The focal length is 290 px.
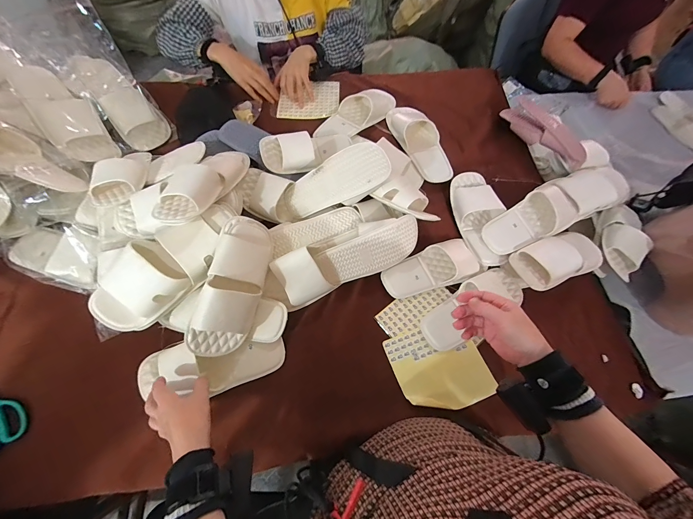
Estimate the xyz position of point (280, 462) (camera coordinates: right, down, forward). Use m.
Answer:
(-0.108, 0.333, 0.481)

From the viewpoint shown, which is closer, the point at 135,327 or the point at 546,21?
the point at 135,327

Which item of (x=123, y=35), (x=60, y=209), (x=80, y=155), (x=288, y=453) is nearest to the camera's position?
(x=288, y=453)

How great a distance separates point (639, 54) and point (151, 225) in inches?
75.94

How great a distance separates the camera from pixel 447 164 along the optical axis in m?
0.739

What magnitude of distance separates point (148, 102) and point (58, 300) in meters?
0.529

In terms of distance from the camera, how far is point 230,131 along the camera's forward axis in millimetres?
679

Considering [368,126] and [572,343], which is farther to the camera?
[368,126]

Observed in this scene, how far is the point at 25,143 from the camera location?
1.952ft

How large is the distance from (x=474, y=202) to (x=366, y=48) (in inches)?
59.59

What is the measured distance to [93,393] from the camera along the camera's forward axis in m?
0.527

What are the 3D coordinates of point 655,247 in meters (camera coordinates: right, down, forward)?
(0.726, -0.029, 0.690)

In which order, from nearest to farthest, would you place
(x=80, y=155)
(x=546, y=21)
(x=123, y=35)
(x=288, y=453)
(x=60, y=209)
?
(x=288, y=453)
(x=60, y=209)
(x=80, y=155)
(x=546, y=21)
(x=123, y=35)

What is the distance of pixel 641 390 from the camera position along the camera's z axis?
0.550m

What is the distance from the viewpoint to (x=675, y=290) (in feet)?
2.176

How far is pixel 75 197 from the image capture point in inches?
24.15

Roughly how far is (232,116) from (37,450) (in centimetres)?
75.9

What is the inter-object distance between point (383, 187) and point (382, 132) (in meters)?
0.219

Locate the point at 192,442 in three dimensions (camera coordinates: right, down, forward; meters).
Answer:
(-0.196, 0.234, 0.374)

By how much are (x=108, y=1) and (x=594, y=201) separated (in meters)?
2.642

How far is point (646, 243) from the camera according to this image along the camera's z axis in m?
0.698

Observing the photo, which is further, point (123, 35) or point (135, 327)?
point (123, 35)

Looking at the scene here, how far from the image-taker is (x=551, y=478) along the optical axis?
238 millimetres
